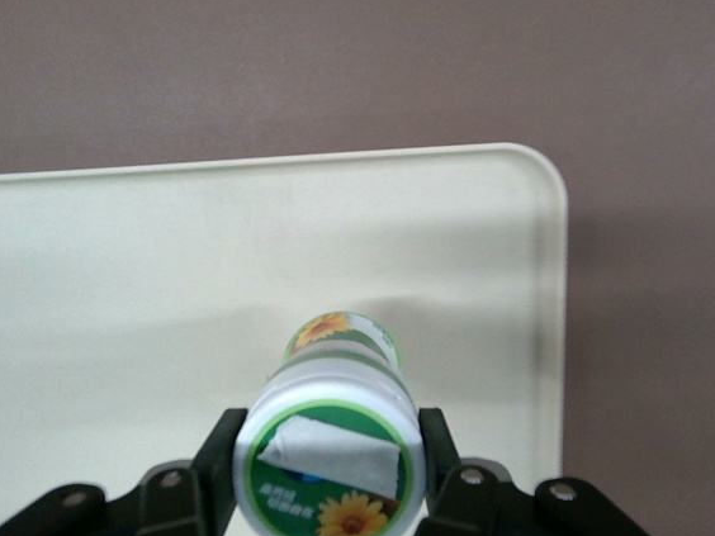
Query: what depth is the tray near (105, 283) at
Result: ~286 mm
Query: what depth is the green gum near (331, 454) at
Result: ~132 mm
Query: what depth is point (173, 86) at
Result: ~263 mm
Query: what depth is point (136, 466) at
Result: ~312 mm
